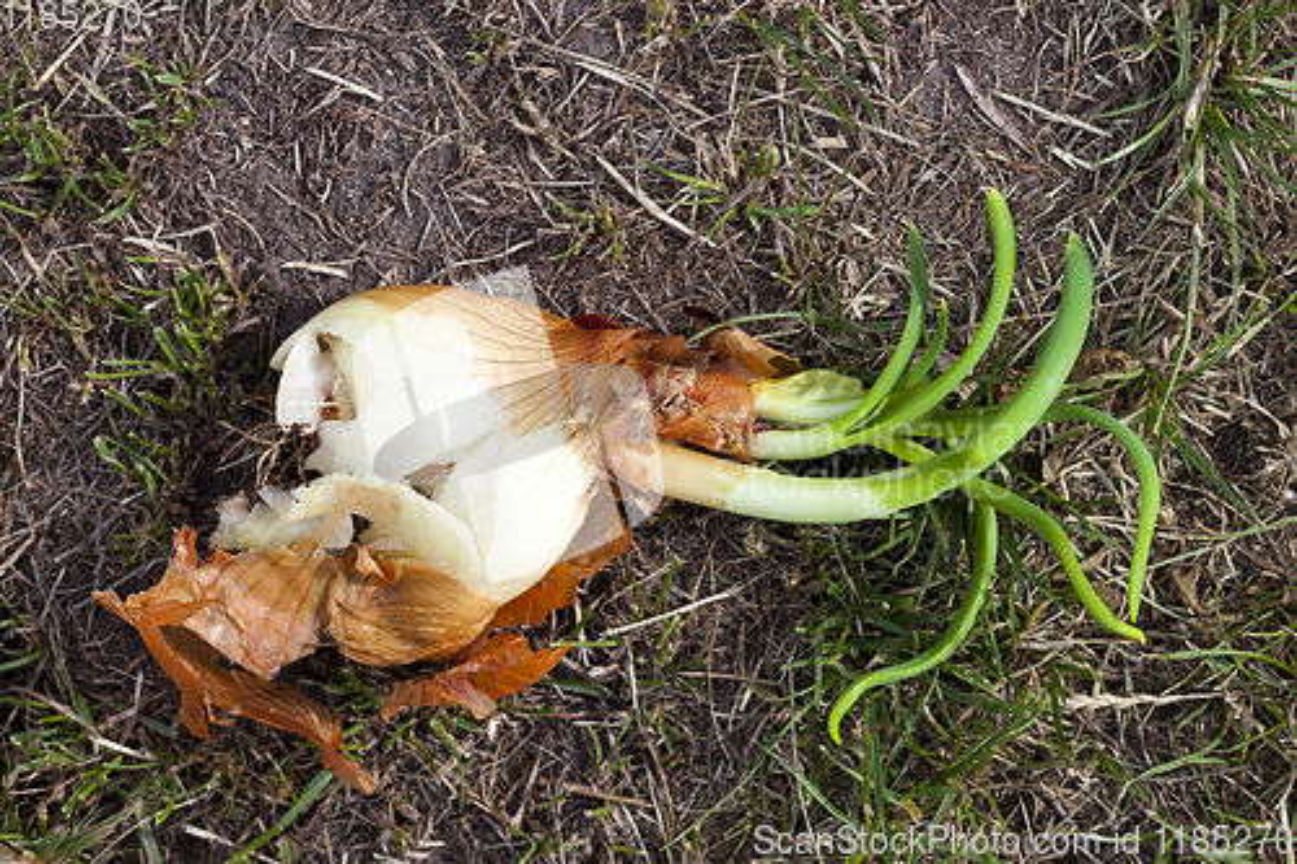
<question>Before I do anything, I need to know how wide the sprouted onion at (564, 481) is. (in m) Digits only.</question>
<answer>0.072</answer>
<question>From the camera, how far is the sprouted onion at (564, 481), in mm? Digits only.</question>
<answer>235</answer>
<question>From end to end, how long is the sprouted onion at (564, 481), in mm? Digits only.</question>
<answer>213</answer>
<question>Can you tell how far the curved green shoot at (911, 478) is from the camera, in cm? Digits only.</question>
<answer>24.6</answer>
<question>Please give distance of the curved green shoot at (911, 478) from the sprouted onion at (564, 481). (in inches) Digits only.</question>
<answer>3.0</answer>
